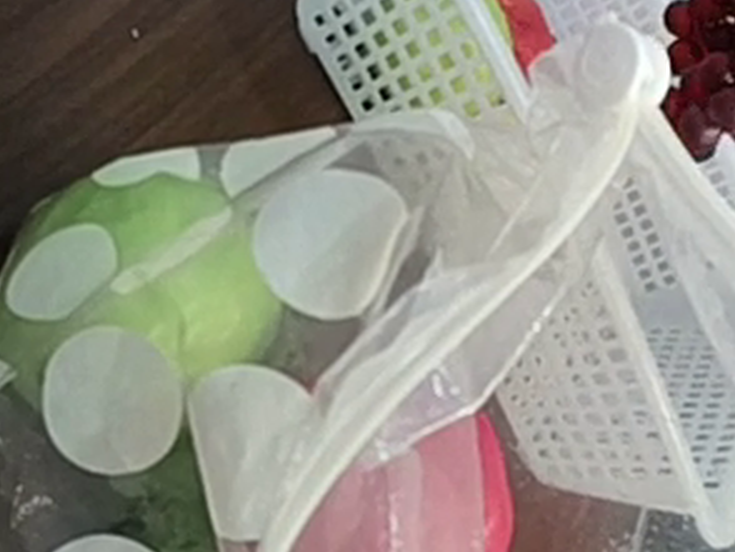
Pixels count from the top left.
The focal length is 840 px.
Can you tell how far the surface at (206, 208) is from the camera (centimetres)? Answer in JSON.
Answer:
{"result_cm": 19.9}
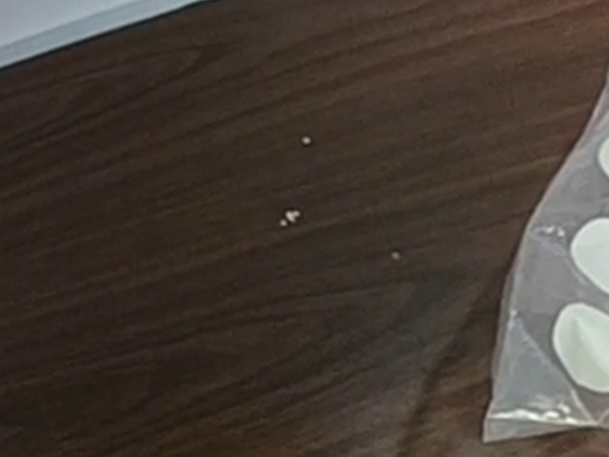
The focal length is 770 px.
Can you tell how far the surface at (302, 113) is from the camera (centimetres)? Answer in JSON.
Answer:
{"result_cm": 42.5}
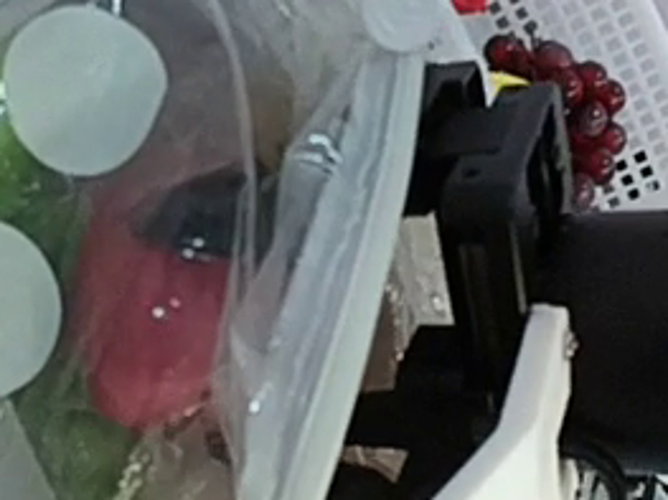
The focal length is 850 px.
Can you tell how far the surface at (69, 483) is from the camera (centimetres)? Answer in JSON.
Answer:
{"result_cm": 13.3}
